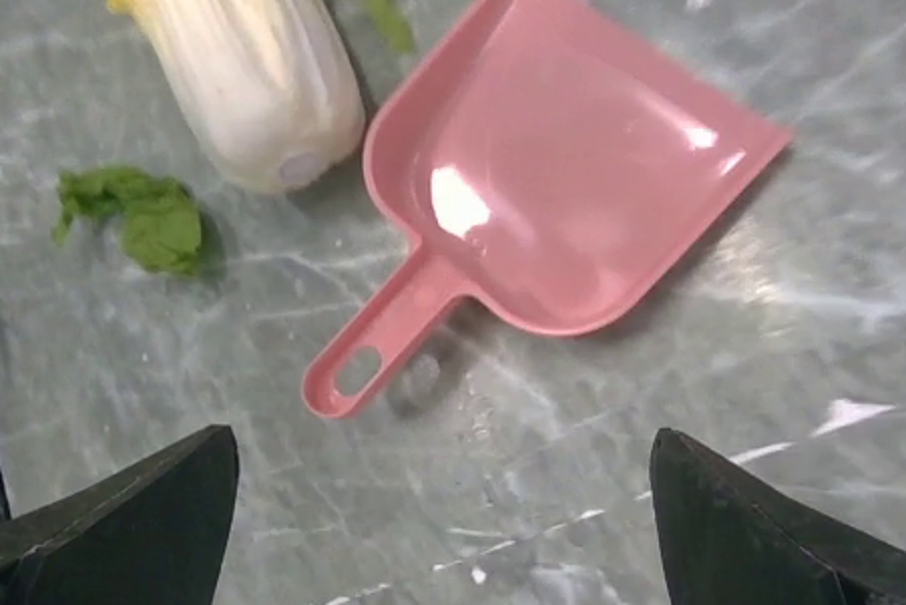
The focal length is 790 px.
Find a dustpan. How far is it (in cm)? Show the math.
Position in the image: (549, 161)
Endpoints: (332, 416), (652, 47)
Size in the image = sqrt((652 - 332)^2 + (416 - 47)^2) = 488 px
Physical size ≈ 20.2 cm
Depth = focal length * physical size / size in the image = 790 * 20.2 / 488 = 32.7 cm
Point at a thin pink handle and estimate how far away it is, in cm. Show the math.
Position in the image: (416, 298)
Endpoints: (313, 412), (447, 264)
Size in the image = sqrt((447 - 313)^2 + (412 - 264)^2) = 200 px
Physical size ≈ 8.1 cm
Depth = focal length * physical size / size in the image = 790 * 8.1 / 200 = 32.0 cm
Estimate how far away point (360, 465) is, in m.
0.363
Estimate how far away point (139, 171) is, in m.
0.410
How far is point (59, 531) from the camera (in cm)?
9.3
